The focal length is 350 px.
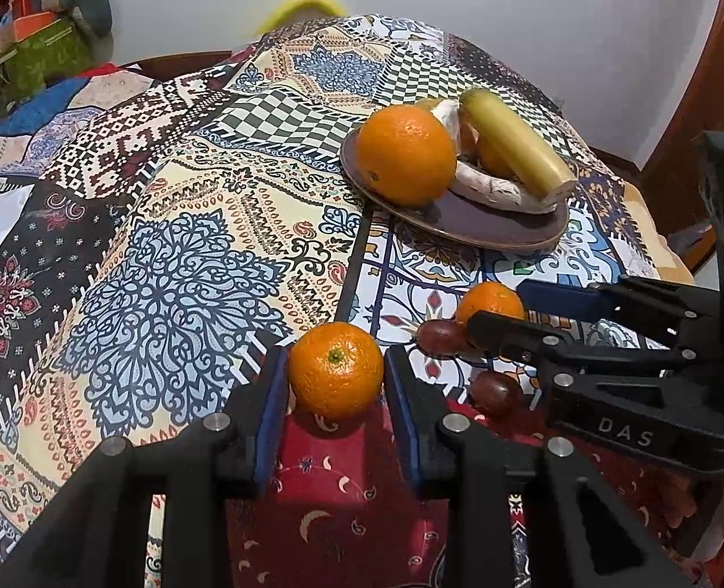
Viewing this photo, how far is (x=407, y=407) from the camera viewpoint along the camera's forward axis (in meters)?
0.089

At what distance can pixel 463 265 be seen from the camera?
0.726 feet

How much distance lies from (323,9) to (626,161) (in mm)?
2030

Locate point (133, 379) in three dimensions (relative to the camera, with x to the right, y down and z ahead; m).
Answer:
(-0.099, 0.039, 0.127)

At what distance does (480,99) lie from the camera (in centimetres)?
23.4

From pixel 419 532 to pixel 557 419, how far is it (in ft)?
0.227

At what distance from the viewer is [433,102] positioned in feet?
0.792

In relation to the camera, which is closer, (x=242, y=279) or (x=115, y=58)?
(x=242, y=279)

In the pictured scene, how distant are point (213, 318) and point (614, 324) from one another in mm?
253

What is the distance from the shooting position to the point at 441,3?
1021 mm

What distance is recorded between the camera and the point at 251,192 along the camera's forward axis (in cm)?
20.9

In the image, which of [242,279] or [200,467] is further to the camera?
[242,279]

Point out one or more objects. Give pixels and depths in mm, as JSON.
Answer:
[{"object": "patchwork cloth", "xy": [177, 252], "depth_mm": 164}, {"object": "small tangerine", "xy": [336, 377], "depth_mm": 108}]

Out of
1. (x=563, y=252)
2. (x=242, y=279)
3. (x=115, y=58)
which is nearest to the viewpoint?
(x=242, y=279)

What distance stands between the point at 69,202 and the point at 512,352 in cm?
32.2

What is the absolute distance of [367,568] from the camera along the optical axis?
0.335 ft

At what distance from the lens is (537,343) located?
134mm

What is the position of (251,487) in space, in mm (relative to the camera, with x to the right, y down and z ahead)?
(-23, 43, 66)
